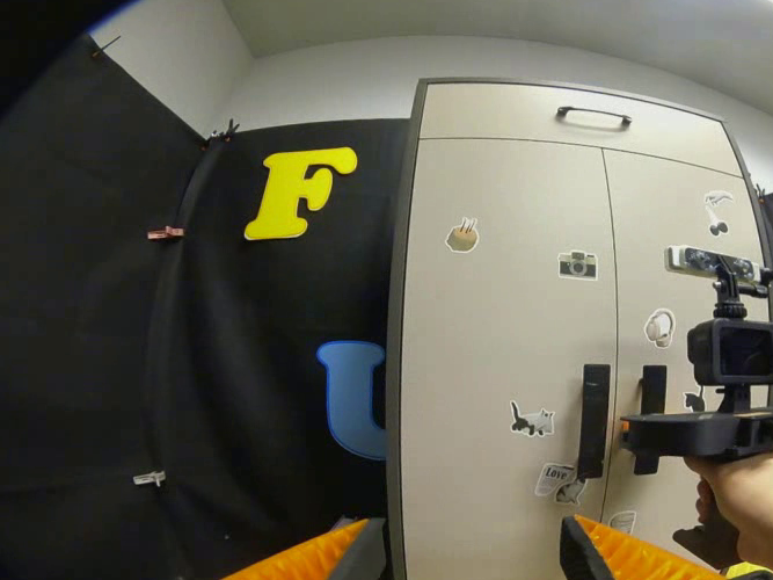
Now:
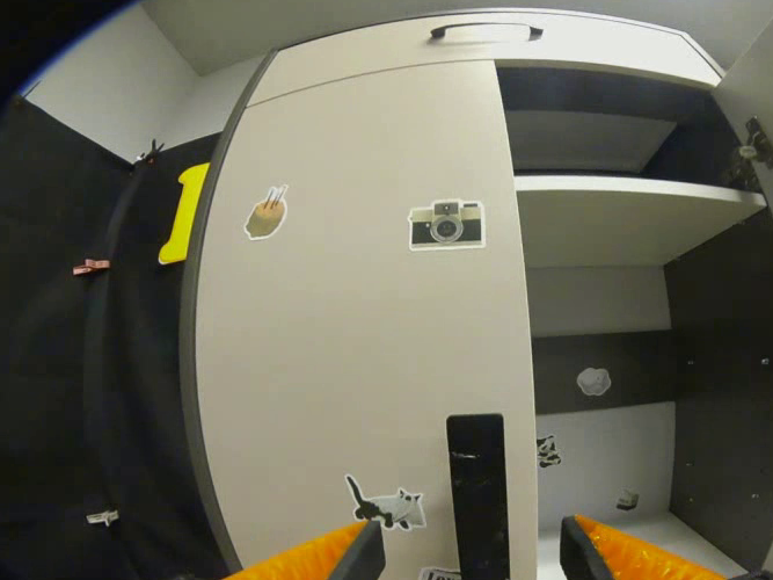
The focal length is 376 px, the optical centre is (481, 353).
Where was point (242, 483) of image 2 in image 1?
[427, 411]
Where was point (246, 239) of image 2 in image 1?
[448, 251]
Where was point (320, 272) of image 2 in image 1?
[505, 281]
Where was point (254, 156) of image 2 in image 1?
[438, 185]
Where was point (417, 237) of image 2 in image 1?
[562, 270]
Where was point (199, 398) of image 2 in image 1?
[400, 352]
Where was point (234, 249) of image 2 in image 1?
[438, 258]
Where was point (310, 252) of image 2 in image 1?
[497, 267]
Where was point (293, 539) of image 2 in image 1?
[458, 450]
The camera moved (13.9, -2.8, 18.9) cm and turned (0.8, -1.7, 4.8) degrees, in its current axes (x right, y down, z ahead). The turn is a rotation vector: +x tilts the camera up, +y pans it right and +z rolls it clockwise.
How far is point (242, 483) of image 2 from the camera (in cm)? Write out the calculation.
Match in image 1: (427, 411)
Lens distortion: too large to triangulate
Depth ≈ 22.6 cm
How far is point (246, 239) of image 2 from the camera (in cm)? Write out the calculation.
Match in image 1: (448, 251)
Lens distortion: too large to triangulate
Depth ≈ 23.1 cm
